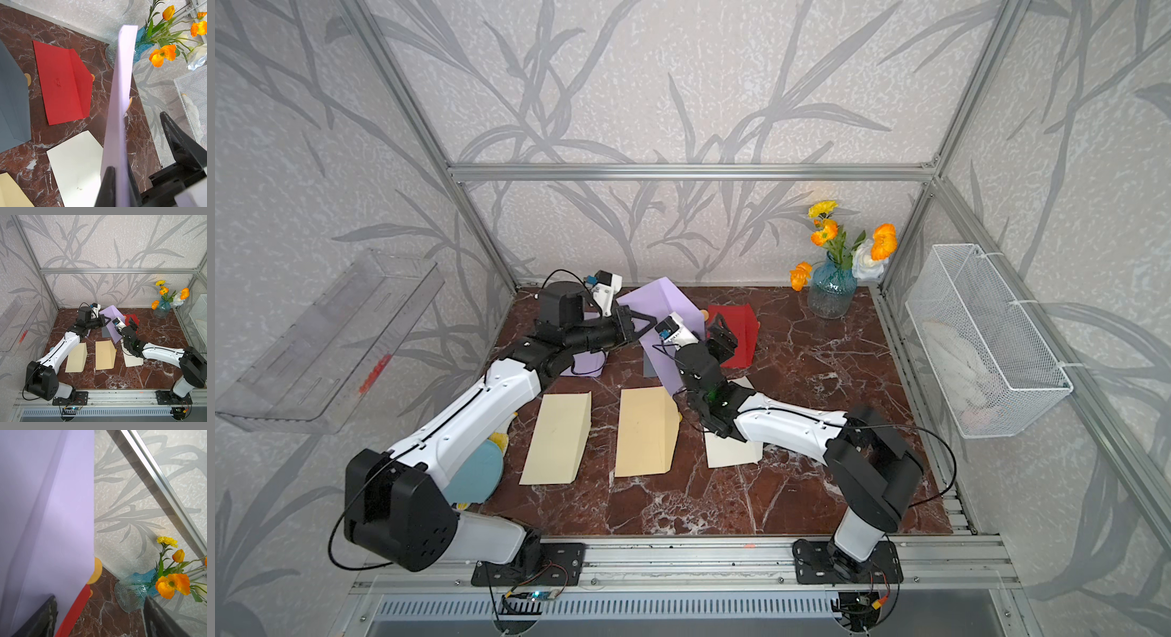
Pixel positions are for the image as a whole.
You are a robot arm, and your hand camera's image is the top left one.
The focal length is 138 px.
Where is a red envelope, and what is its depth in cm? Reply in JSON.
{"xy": [63, 83], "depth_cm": 40.6}
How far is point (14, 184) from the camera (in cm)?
25.7
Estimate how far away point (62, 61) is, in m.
0.429
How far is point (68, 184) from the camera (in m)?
0.333
